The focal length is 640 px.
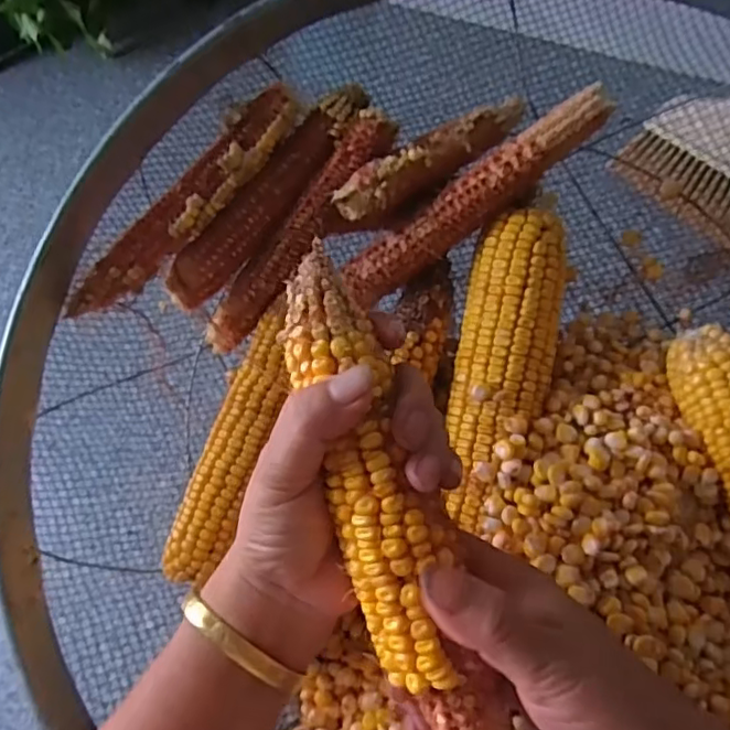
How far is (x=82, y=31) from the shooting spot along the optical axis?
3.937ft

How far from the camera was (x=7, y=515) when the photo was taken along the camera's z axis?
33.2 centimetres

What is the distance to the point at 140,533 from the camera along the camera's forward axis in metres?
0.385

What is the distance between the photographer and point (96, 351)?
1.250 feet

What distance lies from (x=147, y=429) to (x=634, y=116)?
14.19 inches

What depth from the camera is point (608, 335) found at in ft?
1.257

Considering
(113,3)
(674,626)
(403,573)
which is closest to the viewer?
(403,573)

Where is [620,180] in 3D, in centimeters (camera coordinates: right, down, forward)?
(15.8, -11.4, 39.4)

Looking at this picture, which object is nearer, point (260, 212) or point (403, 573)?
point (403, 573)

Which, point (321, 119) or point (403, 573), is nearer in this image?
point (403, 573)

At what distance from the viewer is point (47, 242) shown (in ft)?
1.149

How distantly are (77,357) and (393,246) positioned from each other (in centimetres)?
19.7

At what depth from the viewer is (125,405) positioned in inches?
15.55

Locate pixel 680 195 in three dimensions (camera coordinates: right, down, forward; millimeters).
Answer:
(191, -102, 384)

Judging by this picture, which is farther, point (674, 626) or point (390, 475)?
point (674, 626)

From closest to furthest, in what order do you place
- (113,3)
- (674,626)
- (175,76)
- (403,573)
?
(403,573) → (674,626) → (175,76) → (113,3)

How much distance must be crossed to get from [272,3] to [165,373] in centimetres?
22.5

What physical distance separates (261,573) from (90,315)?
205 mm

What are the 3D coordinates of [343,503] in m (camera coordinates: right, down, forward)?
(-0.008, 0.052, 0.238)

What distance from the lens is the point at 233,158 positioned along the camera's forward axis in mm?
366

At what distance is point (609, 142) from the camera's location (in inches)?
15.54

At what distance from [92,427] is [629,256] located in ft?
1.121

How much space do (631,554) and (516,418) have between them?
0.284 ft
